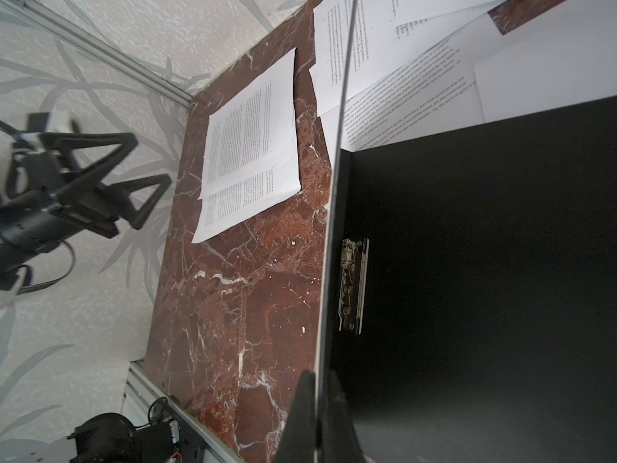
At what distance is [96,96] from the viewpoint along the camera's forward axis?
2.223 ft

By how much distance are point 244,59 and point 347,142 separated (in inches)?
15.97

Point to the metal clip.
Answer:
[352, 284]

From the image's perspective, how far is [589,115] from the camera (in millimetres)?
189

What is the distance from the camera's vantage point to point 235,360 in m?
0.415

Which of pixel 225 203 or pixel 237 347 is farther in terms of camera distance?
pixel 225 203

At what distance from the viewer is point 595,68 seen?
19.4 centimetres

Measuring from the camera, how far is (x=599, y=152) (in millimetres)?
180

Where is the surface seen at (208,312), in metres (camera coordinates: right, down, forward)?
(-0.187, 0.142, 0.495)

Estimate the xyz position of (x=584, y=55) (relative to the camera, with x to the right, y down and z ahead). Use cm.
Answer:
(21.7, -12.9, 20.0)

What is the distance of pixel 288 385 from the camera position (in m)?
0.333

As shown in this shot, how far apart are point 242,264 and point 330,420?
0.399 meters

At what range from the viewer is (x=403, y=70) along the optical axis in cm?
30.9

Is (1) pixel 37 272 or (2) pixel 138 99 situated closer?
(1) pixel 37 272

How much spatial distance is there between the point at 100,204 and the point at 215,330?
10.42 inches

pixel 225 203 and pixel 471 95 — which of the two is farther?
pixel 225 203

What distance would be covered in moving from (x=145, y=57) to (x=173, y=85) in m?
0.096

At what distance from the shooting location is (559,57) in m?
0.211
